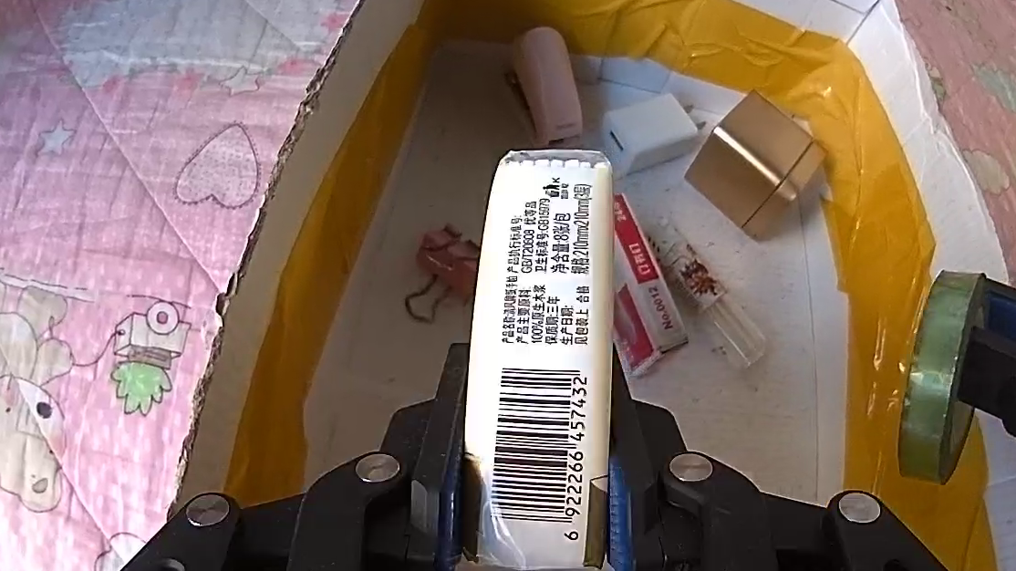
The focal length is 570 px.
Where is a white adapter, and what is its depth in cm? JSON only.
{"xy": [654, 144], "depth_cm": 27.6}
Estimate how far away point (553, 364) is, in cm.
9.1
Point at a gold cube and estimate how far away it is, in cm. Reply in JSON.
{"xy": [759, 162], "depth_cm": 24.6}
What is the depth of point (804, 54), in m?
0.269
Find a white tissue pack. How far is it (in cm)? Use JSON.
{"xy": [544, 304], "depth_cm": 9.6}
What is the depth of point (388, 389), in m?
0.216
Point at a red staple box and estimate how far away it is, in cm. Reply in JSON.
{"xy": [645, 295], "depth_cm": 21.3}
